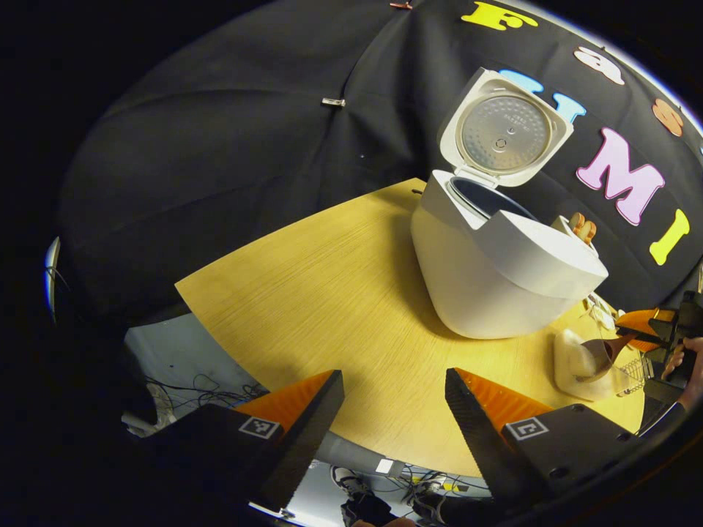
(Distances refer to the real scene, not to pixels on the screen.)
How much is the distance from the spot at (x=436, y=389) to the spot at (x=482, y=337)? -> 9.7 centimeters
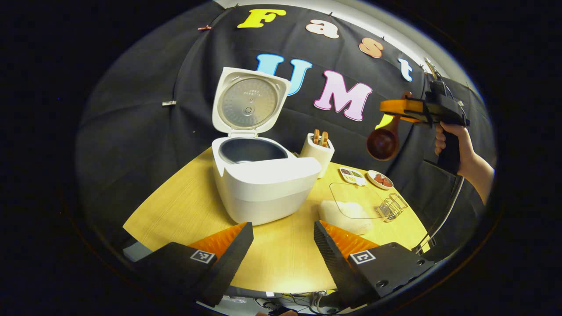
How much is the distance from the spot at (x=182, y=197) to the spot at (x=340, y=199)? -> 57.4 centimeters
